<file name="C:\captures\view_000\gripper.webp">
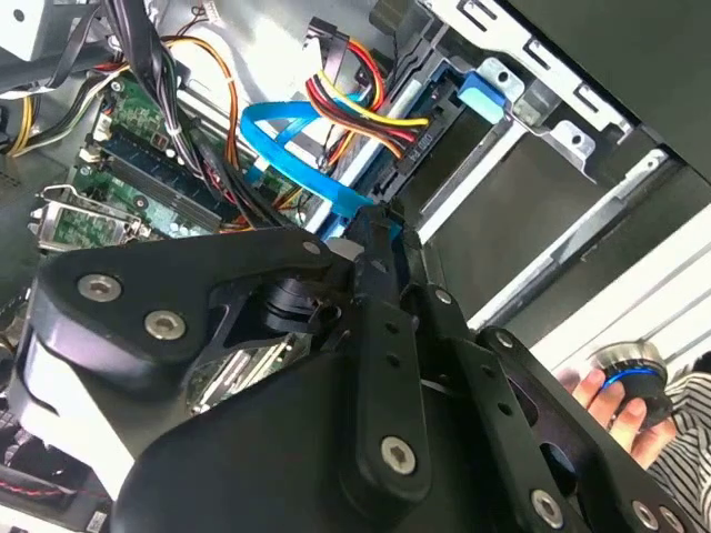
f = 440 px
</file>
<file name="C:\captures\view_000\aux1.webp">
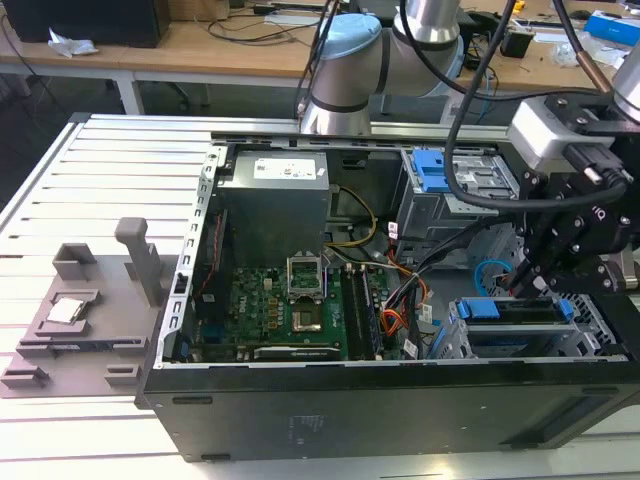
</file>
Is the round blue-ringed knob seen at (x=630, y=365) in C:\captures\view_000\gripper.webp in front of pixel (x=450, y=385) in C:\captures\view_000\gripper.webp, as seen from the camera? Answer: No.
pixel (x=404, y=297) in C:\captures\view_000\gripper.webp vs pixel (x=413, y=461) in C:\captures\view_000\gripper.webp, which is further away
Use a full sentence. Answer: Of pixel (x=404, y=297) in C:\captures\view_000\gripper.webp and pixel (x=413, y=461) in C:\captures\view_000\gripper.webp, the camera is farther from pixel (x=404, y=297) in C:\captures\view_000\gripper.webp.
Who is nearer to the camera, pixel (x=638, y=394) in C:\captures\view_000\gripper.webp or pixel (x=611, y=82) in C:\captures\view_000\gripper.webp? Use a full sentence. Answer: Of pixel (x=611, y=82) in C:\captures\view_000\gripper.webp and pixel (x=638, y=394) in C:\captures\view_000\gripper.webp, the one nearer the lens is pixel (x=611, y=82) in C:\captures\view_000\gripper.webp.
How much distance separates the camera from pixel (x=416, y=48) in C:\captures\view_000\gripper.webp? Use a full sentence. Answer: Relative to the camera, pixel (x=416, y=48) in C:\captures\view_000\gripper.webp sits at a depth of 226 mm.
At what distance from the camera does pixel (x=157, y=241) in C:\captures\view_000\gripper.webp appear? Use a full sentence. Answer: By my estimate, pixel (x=157, y=241) in C:\captures\view_000\gripper.webp is 85 mm from the camera.
